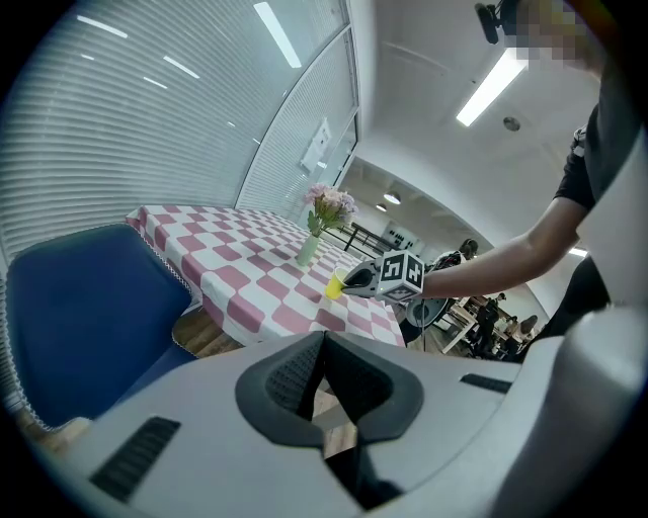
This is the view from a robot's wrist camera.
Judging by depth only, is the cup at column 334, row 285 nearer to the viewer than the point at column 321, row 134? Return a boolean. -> True
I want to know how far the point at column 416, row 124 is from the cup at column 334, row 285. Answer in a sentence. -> The point at column 416, row 124 and the cup at column 334, row 285 are 3.698m apart.
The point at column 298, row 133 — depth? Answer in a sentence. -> Relative to the camera, the point at column 298, row 133 sits at a depth of 1.001m.
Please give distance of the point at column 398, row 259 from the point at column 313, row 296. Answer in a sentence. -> A string stretched from the point at column 398, row 259 to the point at column 313, row 296 would measure 0.277m.
